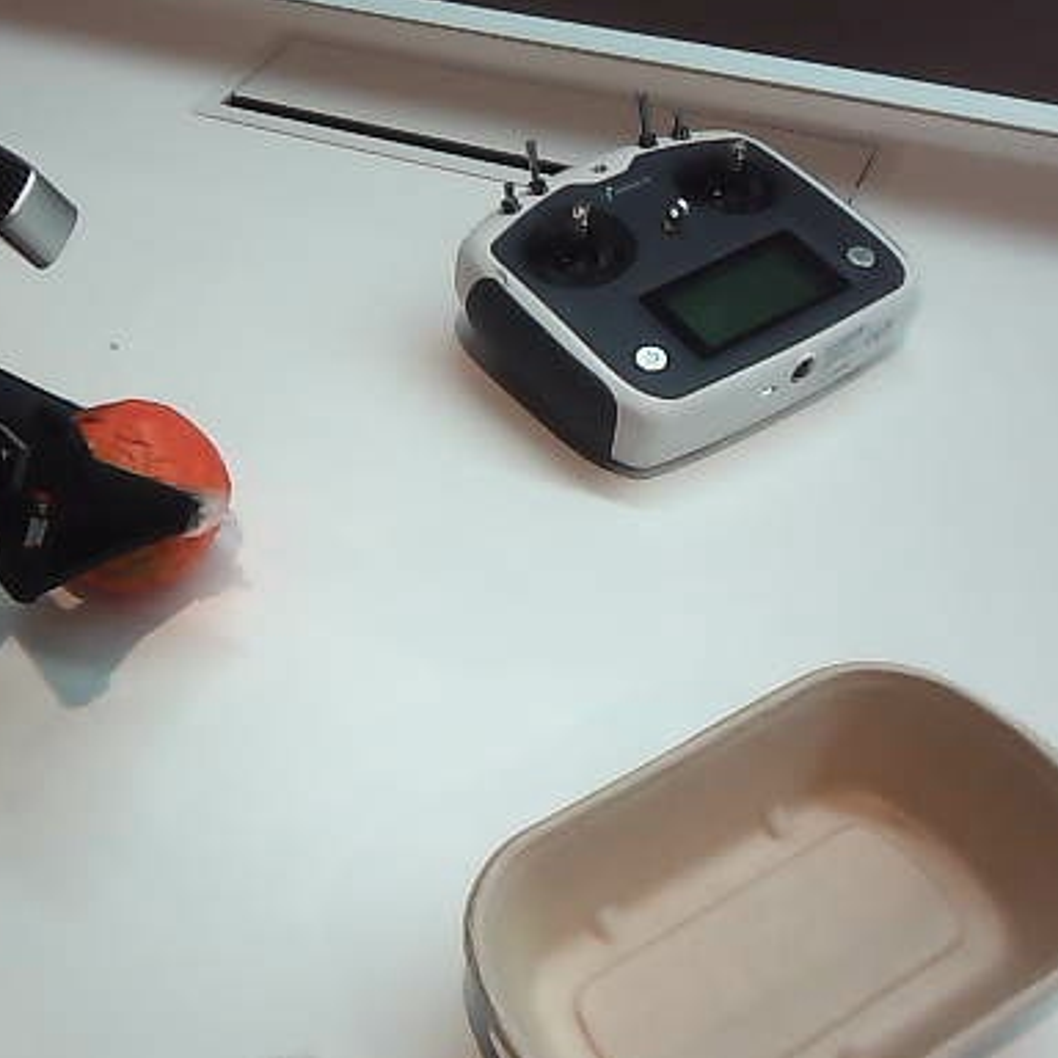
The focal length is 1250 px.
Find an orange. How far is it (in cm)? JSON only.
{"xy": [141, 436], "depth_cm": 46.4}
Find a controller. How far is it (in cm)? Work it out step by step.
Position in the image: (673, 290)
Endpoints: (529, 185), (802, 399)
Size in the image = sqrt((802 - 529)^2 + (399 - 185)^2) = 347 px
Real size: about 15.8 cm
Depth = focal length * real size / size in the image = 1250 * 15.8 / 347 = 56.9 cm
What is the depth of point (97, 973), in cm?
40.0
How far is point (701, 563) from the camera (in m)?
0.500
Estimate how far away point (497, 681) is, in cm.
46.7
